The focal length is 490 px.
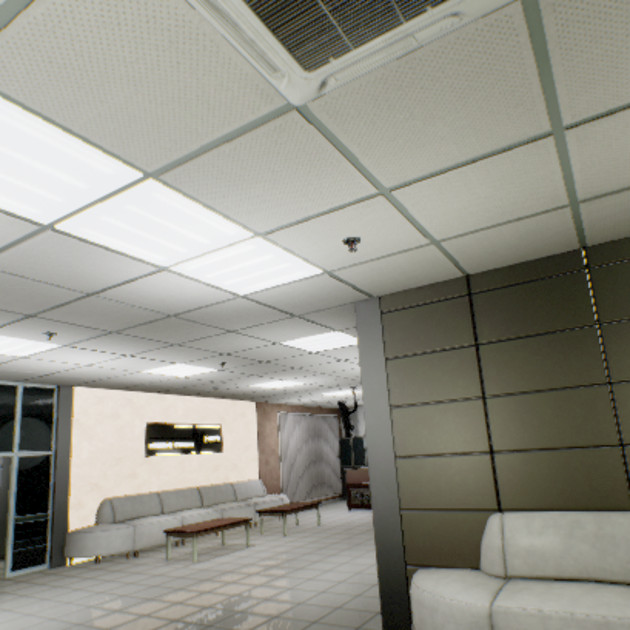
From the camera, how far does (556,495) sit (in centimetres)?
405

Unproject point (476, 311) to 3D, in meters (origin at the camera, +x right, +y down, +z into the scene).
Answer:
(1.54, -0.02, 4.72)

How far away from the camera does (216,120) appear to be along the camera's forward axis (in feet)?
7.98

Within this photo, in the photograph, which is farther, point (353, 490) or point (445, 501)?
point (353, 490)

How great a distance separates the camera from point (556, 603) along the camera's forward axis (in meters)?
3.24

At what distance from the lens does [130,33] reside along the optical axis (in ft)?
6.31

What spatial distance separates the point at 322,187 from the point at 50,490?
338 inches

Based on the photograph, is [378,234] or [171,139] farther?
[378,234]

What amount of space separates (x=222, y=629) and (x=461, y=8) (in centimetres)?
548

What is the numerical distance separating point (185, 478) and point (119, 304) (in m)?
7.78

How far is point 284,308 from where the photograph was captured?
5496mm

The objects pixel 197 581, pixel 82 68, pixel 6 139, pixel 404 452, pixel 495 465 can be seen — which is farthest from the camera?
pixel 197 581

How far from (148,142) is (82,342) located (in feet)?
14.9

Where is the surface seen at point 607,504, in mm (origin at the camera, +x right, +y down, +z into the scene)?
(2327, 1517, 3855)

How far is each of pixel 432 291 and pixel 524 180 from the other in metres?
1.93

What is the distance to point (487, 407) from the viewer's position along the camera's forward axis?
4.48 metres

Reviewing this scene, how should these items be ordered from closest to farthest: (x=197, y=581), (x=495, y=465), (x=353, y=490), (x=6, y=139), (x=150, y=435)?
(x=6, y=139) < (x=495, y=465) < (x=197, y=581) < (x=150, y=435) < (x=353, y=490)

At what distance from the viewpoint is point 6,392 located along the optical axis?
8.60m

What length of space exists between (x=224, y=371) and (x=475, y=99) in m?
7.47

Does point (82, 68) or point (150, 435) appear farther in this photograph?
point (150, 435)

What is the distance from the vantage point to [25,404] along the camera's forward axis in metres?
8.83

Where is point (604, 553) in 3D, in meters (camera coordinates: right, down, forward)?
(2.16, 1.79, 3.60)

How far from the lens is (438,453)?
4.63 metres
